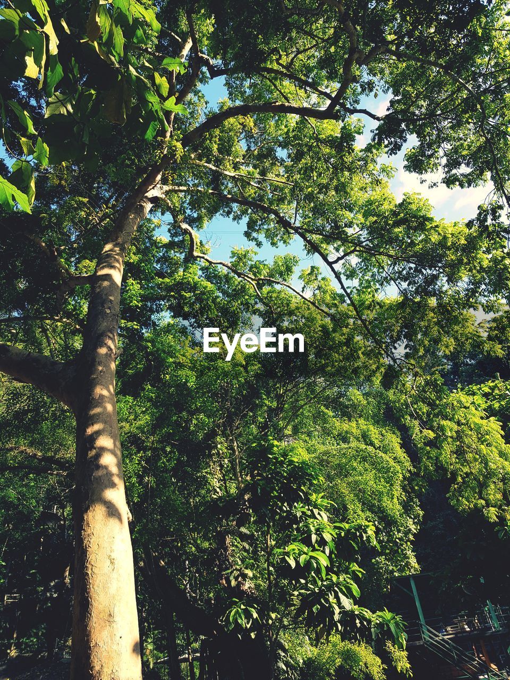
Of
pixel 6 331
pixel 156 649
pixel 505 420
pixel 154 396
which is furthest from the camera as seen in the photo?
pixel 505 420

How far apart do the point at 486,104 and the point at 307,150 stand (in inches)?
114

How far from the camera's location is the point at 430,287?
5973 millimetres

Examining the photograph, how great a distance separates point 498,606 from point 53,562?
16474mm

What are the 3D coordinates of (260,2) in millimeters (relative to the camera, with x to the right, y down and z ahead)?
(60, -3622, 4148)

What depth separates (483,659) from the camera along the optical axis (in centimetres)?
1410

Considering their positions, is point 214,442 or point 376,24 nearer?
point 376,24

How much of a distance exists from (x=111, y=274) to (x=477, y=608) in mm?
13378

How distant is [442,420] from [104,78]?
240 inches

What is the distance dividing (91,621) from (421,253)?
5.85 m

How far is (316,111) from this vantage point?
15.5 feet

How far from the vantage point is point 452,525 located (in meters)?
20.1

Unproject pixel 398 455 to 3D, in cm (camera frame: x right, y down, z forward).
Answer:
(457, 367, 1235)

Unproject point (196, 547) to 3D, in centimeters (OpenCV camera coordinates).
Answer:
(-106, 378, 703)

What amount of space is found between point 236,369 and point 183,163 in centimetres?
390

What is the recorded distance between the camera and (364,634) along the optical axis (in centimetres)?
498

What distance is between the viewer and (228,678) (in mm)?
6316

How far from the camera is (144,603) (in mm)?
9594

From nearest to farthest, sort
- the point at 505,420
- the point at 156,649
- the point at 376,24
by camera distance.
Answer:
the point at 376,24, the point at 156,649, the point at 505,420

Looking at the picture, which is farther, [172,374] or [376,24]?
[172,374]

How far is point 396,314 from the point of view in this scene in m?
6.32

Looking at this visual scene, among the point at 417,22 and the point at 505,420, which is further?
the point at 505,420

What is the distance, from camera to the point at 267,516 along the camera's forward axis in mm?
5902
